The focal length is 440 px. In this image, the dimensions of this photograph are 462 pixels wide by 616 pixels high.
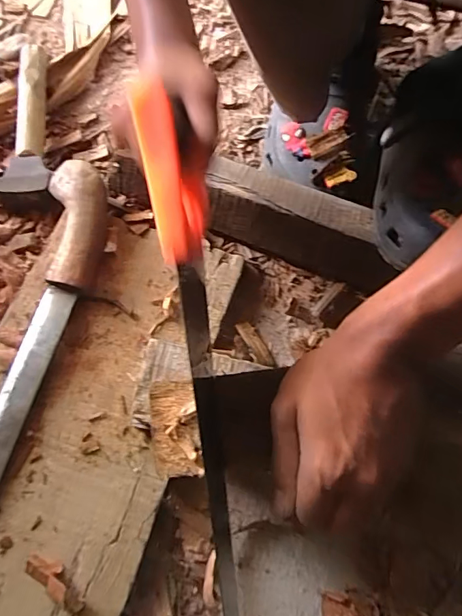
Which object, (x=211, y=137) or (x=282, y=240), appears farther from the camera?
(x=282, y=240)

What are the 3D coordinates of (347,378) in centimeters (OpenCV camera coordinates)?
(7.0, 4.1, 27.5)

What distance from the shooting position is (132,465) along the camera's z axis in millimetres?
365

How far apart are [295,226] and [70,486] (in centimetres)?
29.4

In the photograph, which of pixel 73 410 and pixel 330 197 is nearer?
pixel 73 410

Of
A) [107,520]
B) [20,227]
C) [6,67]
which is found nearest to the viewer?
[107,520]

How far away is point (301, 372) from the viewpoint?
28.8cm

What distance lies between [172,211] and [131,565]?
0.268 m

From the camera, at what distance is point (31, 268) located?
1.372 ft

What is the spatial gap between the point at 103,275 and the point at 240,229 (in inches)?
5.65

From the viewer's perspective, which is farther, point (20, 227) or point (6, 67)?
point (6, 67)

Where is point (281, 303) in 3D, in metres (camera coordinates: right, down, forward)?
(0.049, -0.006, 0.448)

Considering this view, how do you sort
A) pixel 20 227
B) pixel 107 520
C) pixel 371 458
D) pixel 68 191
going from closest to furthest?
1. pixel 371 458
2. pixel 107 520
3. pixel 68 191
4. pixel 20 227

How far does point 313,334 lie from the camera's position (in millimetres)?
440

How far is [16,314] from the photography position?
0.394 m

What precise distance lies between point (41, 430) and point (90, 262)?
6.00 inches

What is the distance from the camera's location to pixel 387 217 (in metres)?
0.383

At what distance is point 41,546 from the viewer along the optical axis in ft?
1.117

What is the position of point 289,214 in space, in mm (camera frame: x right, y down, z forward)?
(54, -88, 411)

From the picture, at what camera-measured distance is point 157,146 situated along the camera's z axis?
248 mm

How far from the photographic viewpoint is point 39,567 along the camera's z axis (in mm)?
324

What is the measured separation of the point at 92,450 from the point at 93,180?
24.6 centimetres

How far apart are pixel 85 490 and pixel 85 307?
152 mm
